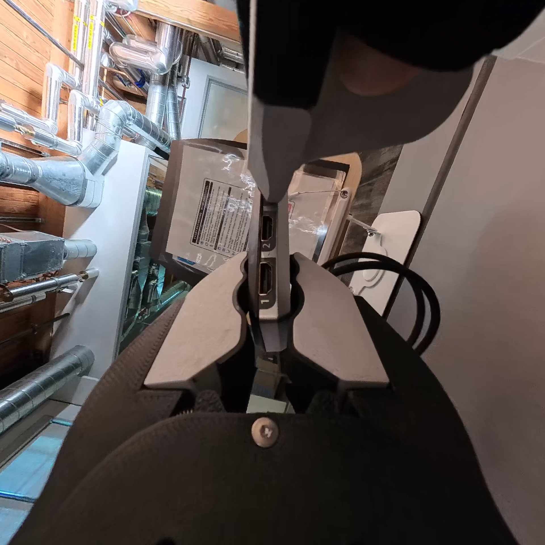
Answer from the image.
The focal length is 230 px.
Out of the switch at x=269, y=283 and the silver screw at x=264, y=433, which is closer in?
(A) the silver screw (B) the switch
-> A
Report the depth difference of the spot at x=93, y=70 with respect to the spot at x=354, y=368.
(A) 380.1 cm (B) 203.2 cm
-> B
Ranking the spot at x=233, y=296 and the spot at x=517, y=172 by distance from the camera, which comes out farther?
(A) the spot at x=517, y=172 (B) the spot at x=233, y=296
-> A
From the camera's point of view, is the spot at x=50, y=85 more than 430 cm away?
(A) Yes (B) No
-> B
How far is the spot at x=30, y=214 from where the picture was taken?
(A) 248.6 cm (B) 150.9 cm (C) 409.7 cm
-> A
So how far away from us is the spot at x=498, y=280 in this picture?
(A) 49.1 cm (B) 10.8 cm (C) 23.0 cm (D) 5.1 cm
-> C
